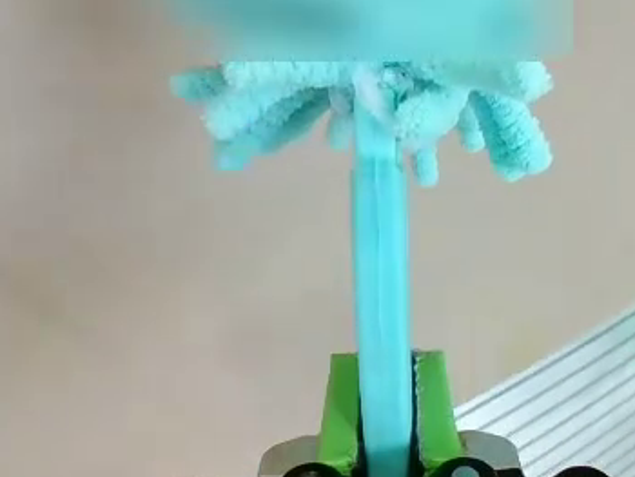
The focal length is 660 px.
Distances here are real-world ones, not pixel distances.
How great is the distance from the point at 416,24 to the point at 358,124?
2.0cm

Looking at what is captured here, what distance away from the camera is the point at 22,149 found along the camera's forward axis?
30.7cm

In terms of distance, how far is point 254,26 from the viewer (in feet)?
0.338

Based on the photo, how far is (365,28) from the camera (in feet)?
0.329

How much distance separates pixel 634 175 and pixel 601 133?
0.052 meters

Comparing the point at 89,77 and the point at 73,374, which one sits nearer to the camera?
the point at 89,77

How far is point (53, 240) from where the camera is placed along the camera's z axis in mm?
325

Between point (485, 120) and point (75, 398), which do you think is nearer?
point (485, 120)

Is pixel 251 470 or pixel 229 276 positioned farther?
pixel 251 470

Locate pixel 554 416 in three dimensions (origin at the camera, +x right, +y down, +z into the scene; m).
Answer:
(0.266, 0.203, 0.695)

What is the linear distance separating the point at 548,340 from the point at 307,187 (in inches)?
9.05

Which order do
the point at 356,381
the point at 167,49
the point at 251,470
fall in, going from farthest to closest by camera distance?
the point at 251,470
the point at 167,49
the point at 356,381

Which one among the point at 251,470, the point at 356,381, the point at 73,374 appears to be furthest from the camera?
the point at 251,470

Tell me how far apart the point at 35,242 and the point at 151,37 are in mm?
120

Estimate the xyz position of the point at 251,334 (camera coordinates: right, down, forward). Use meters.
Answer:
(-0.039, 0.056, 0.379)

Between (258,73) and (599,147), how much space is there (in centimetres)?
39.5

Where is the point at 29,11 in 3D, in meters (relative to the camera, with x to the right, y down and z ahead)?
(-0.142, -0.109, 0.289)

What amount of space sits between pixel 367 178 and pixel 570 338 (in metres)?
0.416

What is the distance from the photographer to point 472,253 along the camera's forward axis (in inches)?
16.55

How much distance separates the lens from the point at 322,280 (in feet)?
1.269

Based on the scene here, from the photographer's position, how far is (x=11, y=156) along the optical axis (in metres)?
0.305

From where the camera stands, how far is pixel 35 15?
0.290 m

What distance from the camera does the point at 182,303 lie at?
359 mm
